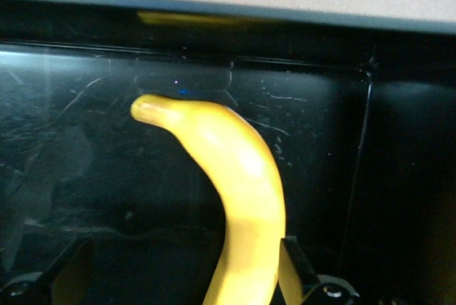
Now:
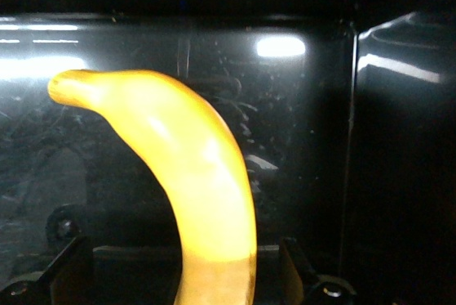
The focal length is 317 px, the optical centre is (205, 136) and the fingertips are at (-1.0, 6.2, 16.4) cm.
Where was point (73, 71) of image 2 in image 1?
[151, 97]
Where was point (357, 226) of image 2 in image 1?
[358, 229]
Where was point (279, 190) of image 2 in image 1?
[299, 197]
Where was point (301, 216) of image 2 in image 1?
[314, 219]
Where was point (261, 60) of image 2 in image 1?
[295, 96]
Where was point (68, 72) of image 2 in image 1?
[149, 98]
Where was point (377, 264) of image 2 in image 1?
[372, 259]
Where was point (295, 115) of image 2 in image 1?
[318, 141]
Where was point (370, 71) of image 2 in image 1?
[380, 114]
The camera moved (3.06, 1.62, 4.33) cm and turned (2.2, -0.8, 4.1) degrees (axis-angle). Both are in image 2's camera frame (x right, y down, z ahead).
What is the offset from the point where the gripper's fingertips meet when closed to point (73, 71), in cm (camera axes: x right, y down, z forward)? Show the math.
Same point in image 1: (151, 97)
Lens distortion: small
Corrected for the turn = (151, 97) rotated by (-2.2, 0.8, -4.1) degrees = (154, 113)
Disparity in x = 154 - 73 = 81 px
Pixels from centre = 154 - 205 = -51 px
Depth = (focal length × move right - pixels from centre × move ahead) / disparity = (317 × 3.06 - (-51) × 4.33) / 81 = (970.02 - (-220.83)) / 81 = 1190.85 / 81 = 14.7 cm
Right of the camera = (x - centre x) × depth / focal length = (73 - 205) × 14.7 / 317 = -6.1 cm
Down from the camera = (y - centre y) × depth / focal length = (71 - 136) × 14.7 / 317 = -3.0 cm
From the fingertips = (right, down, depth) - fingertips = (-6.1, -3.0, 14.7) - (-1.0, 6.2, 16.4) = (-5.1, -9.2, -1.7) cm
If I closed now, would that point be between the fingertips? no
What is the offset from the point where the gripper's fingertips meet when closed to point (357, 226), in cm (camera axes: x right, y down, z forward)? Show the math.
Same point in image 1: (358, 229)
Lens distortion: small
Corrected for the turn = (358, 229) rotated by (-2.2, 0.8, -4.1) degrees = (372, 231)
Disparity in x = 372 - 357 = 15 px
Pixels from centre = 372 - 205 = 167 px
Depth = (focal length × move right - pixels from centre × move ahead) / disparity = (317 × 3.06 - 167 × 4.33) / 15 = (970.02 - 723.11) / 15 = 246.91 / 15 = 16.5 cm
Right of the camera = (x - centre x) × depth / focal length = (357 - 205) × 16.5 / 317 = 7.9 cm
Down from the camera = (y - centre y) × depth / focal length = (226 - 136) × 16.5 / 317 = 4.7 cm
From the fingertips = (right, down, depth) - fingertips = (7.9, 4.7, 16.5) - (-1.0, 6.2, 16.4) = (8.9, -1.5, 0.1) cm
If I closed now, would that point be between the fingertips? no
